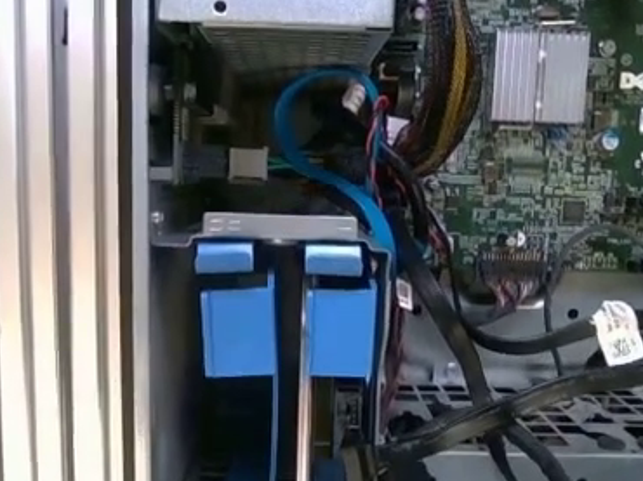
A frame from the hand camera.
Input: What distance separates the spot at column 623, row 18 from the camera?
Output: 32.8 cm
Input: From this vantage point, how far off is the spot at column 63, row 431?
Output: 36.8 cm
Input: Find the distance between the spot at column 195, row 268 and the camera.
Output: 19.4 cm
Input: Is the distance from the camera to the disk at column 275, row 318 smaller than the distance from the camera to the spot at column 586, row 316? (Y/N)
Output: Y
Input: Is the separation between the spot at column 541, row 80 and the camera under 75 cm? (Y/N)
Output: Y
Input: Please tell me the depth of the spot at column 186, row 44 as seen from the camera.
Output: 20.8 cm
